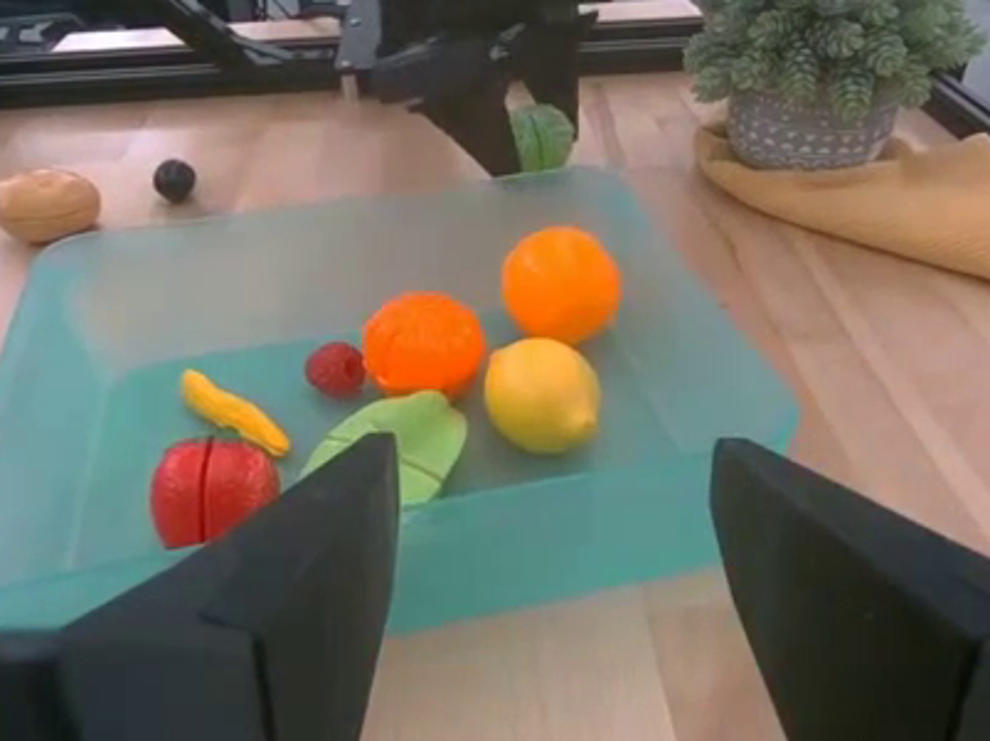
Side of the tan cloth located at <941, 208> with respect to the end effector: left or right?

right

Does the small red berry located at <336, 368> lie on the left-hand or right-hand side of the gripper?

left

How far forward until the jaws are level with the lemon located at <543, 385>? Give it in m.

~0.179 m

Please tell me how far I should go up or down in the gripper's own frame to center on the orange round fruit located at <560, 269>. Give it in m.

0.031 m down

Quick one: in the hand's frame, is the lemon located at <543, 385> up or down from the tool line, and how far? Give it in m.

0.060 m down

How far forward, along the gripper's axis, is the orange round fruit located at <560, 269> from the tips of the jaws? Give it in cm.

~23.7 cm

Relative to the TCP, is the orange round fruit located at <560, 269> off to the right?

yes

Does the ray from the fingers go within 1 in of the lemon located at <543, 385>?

no

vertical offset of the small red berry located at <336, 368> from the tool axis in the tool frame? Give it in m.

0.071 m down

